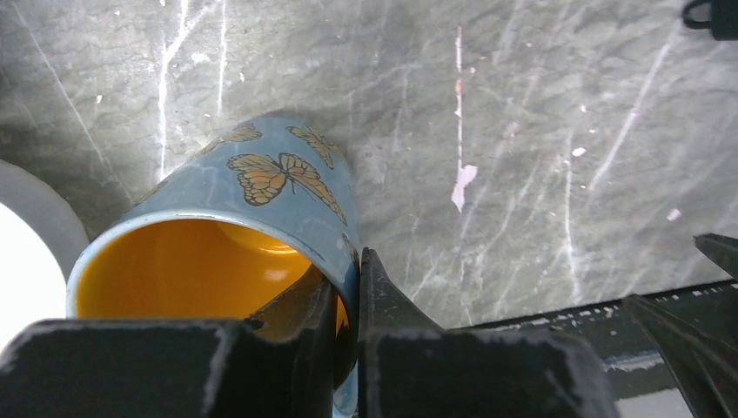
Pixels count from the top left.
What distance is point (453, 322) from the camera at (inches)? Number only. 11.7
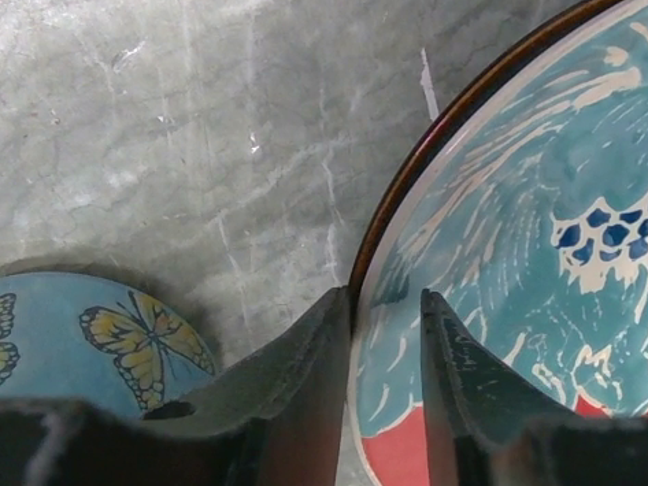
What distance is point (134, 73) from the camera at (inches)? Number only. 5.9
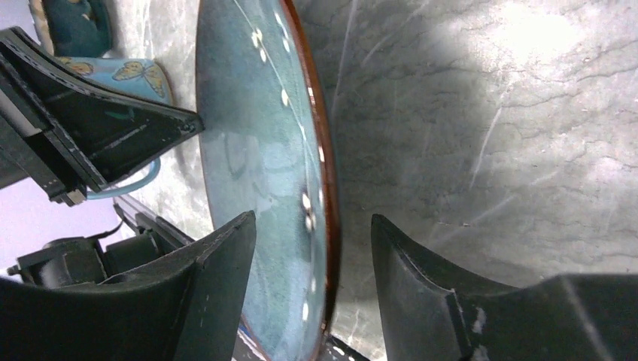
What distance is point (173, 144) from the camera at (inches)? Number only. 9.5
